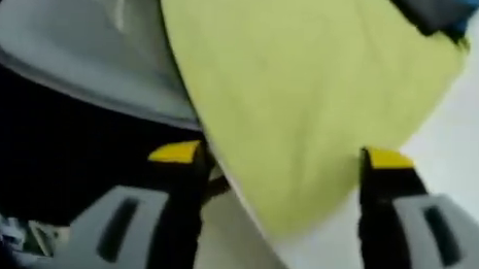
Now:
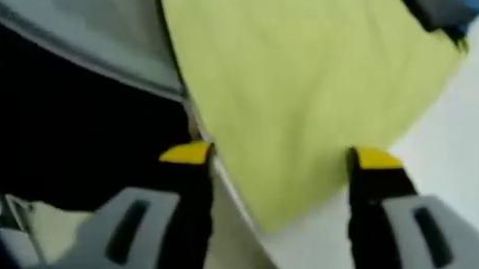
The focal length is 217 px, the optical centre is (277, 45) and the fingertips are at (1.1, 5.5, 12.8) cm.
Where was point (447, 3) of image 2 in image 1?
[444, 3]
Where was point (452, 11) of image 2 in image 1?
[450, 11]
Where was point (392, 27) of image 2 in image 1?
[389, 35]
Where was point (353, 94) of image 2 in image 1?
[355, 104]
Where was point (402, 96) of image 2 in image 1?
[404, 102]
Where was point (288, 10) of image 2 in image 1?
[286, 34]
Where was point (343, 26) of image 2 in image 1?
[340, 43]
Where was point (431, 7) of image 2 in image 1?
[427, 11]
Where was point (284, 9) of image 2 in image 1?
[282, 34]
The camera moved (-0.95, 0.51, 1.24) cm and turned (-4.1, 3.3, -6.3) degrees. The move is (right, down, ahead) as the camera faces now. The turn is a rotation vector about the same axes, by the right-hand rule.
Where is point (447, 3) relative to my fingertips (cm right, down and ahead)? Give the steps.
In image 1: (444, 3)
Lens distortion: too large to triangulate
Depth by eye ≈ 18.5 cm
Right of the camera ≈ 19.2 cm
Down from the camera ≈ -4.7 cm
Offset = (right, down, depth) - fingertips = (19.2, -4.7, 18.5) - (1.1, 5.5, 12.8) = (18.1, -10.2, 5.7) cm
Between the fingers? no
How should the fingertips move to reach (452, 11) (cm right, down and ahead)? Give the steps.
In image 1: (450, 11)
Lens distortion: too large to triangulate
Depth by eye ≈ 17.6 cm
Right of the camera ≈ 19.0 cm
Down from the camera ≈ -3.6 cm
Offset = (right, down, depth) - fingertips = (19.0, -3.6, 17.6) - (1.1, 5.5, 12.8) = (17.9, -9.1, 4.8) cm
Between the fingers? no
